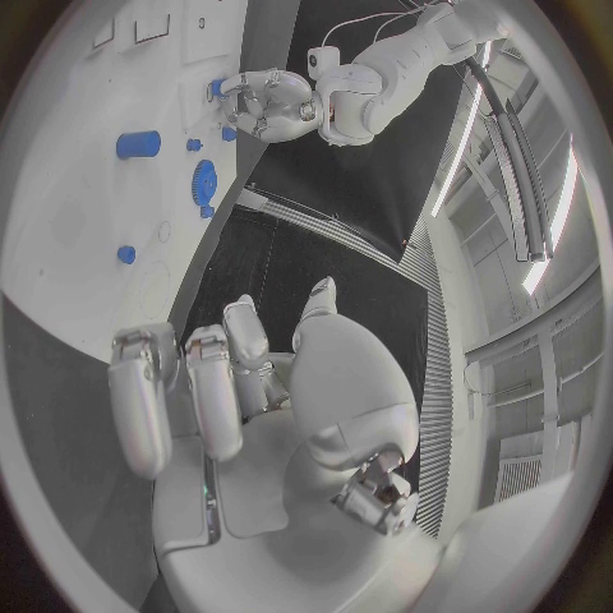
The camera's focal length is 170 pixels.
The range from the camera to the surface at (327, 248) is 100 centimetres.
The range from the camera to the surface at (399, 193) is 94 centimetres.
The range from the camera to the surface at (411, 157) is 80 centimetres.
